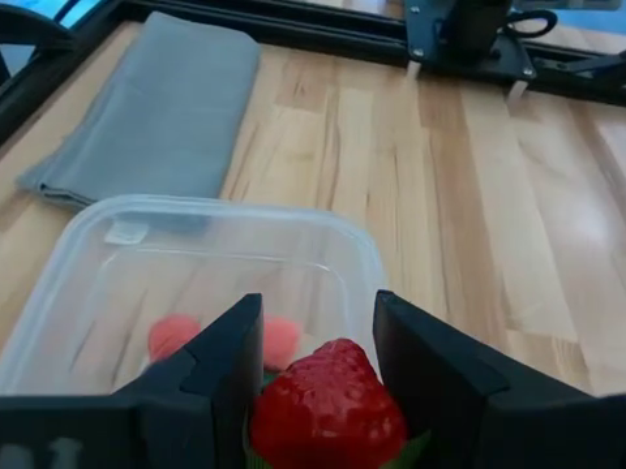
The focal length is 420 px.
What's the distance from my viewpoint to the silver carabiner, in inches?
No silver carabiner in view.
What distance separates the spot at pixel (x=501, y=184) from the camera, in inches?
About 13.7 in.
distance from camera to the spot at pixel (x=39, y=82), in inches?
About 13.0 in.
